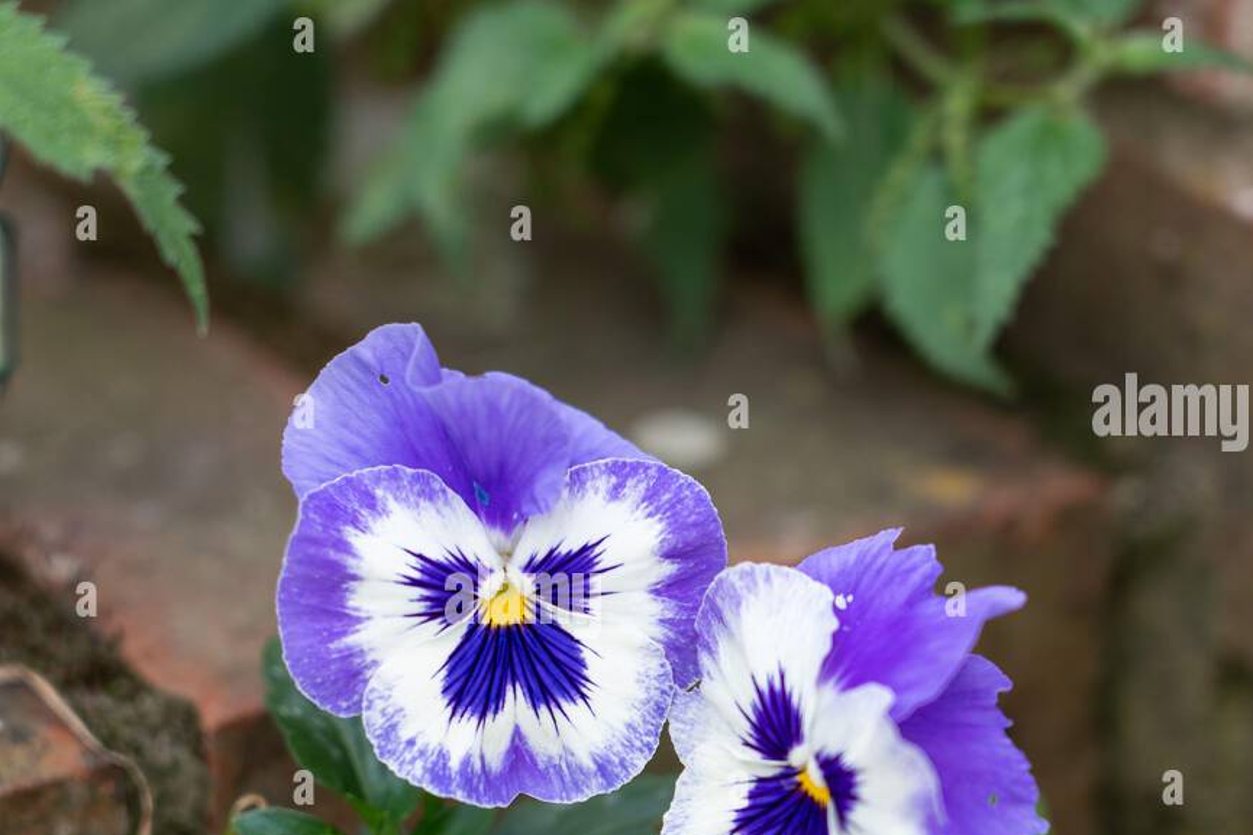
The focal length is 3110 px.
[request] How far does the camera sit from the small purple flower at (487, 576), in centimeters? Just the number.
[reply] 43.6
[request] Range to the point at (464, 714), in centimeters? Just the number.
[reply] 43.5
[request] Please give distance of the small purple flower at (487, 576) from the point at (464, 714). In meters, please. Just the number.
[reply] 0.020
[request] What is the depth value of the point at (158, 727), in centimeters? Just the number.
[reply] 55.4
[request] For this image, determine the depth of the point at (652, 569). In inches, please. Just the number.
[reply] 17.1
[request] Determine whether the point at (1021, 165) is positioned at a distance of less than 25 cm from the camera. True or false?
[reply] false
